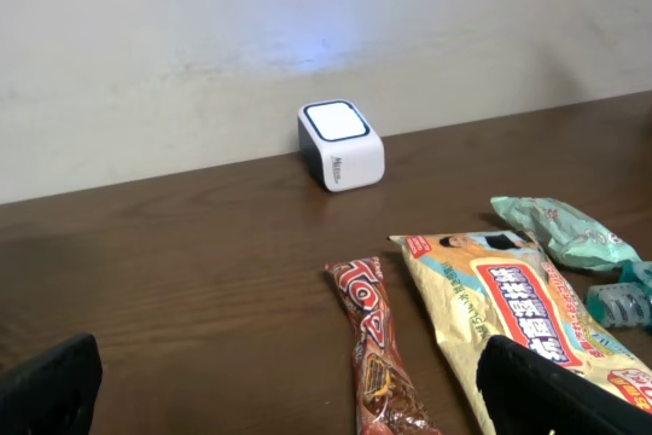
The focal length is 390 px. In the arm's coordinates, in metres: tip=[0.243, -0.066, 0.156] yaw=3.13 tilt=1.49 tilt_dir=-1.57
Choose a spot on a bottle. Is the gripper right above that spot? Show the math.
Bottle: pixel (628, 303)
Going straight down, the gripper lands: below the image
Error right in the image ~ 0.245 m
Error up in the image ~ 0.152 m
Image right, in the arm's axes = (cos(yaw), sin(yaw)) = (cos(3.13), sin(3.13)) = (-1.000, 0.012)
Image up, in the arm's axes = (-sin(yaw), cos(yaw)) = (-0.012, -1.000)
Move = error right * image right + error up * image up = 0.245 * (-1.000, 0.012) + 0.152 * (-0.012, -1.000) = (-0.247, -0.149) m
Target = tip + move = (0.243, -0.066) + (-0.247, -0.149) = (-0.004, -0.215) m
Distance to move = sqrt((-0.247)**2 + (-0.149)**2) = 0.288 m
Lined up (within 0.02 m)? 0.288 >= 0.02, so no
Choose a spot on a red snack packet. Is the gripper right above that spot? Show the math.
Red snack packet: pixel (389, 406)
Going straight down, the gripper lands: below the image
Error right in the image ~ 0.055 m
Error up in the image ~ 0.081 m
Image right, in the arm's axes = (cos(yaw), sin(yaw)) = (cos(3.13), sin(3.13)) = (-1.000, 0.012)
Image up, in the arm's axes = (-sin(yaw), cos(yaw)) = (-0.012, -1.000)
Move = error right * image right + error up * image up = 0.055 * (-1.000, 0.012) + 0.081 * (-0.012, -1.000) = (-0.056, -0.080) m
Target = tip + move = (0.243, -0.066) + (-0.056, -0.080) = (0.187, -0.146) m
Distance to move = sqrt((-0.056)**2 + (-0.080)**2) = 0.098 m
Lined up (within 0.02 m)? 0.098 >= 0.02, so no
